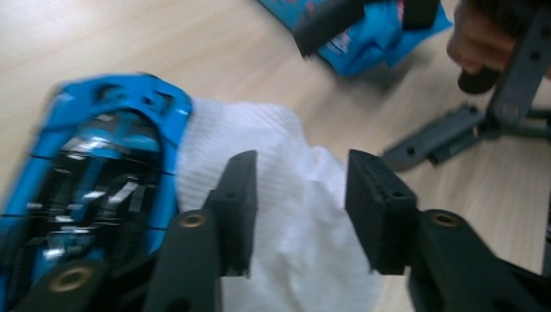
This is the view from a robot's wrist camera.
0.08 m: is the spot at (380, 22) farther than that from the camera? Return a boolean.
true
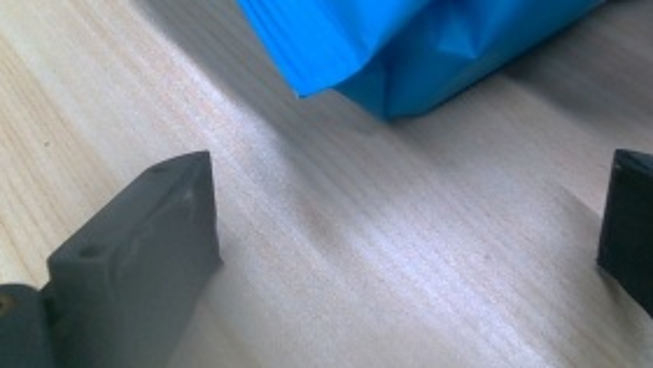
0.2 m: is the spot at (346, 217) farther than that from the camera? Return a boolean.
false
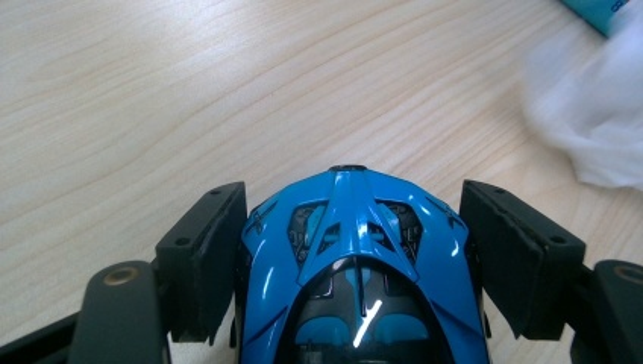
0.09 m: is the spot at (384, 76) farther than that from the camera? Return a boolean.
true
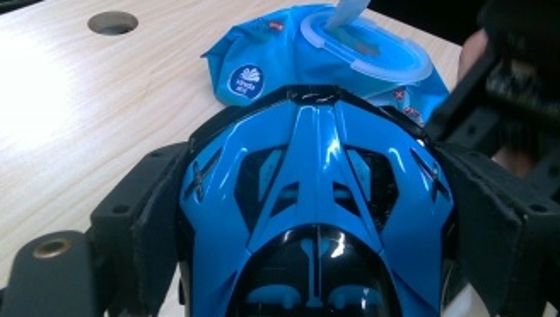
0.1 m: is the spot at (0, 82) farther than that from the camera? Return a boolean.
true
